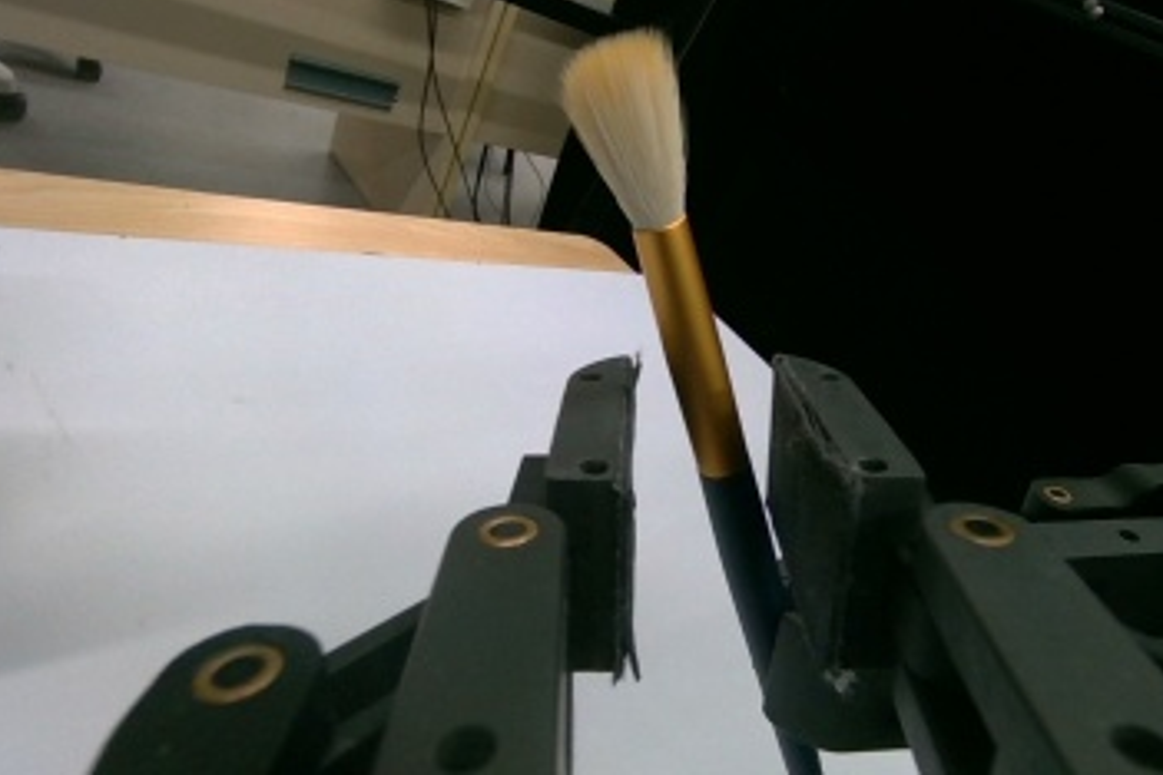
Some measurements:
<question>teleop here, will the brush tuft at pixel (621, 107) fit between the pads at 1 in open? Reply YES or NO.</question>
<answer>YES</answer>
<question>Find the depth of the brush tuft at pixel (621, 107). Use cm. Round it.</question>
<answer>7 cm</answer>
